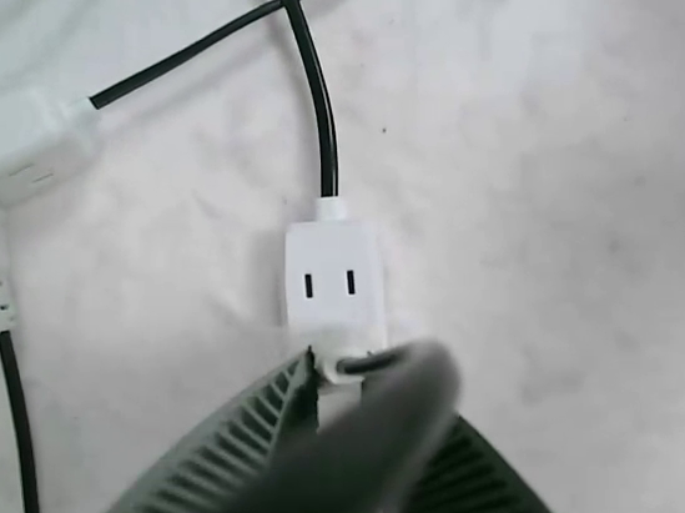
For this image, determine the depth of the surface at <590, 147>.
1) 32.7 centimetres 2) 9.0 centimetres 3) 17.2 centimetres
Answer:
3
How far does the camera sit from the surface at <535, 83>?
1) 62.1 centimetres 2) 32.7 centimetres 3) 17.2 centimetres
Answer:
3
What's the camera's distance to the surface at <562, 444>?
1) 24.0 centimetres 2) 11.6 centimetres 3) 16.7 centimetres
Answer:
3
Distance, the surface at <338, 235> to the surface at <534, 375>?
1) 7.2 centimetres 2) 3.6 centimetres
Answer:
1
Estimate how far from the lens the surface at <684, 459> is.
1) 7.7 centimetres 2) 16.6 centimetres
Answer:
2
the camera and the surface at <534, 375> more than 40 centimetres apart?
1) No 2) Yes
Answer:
1
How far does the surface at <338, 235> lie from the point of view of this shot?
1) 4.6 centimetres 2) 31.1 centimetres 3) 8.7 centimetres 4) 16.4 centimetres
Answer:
4
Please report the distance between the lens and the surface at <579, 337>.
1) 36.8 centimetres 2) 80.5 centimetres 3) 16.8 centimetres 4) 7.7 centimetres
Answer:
3
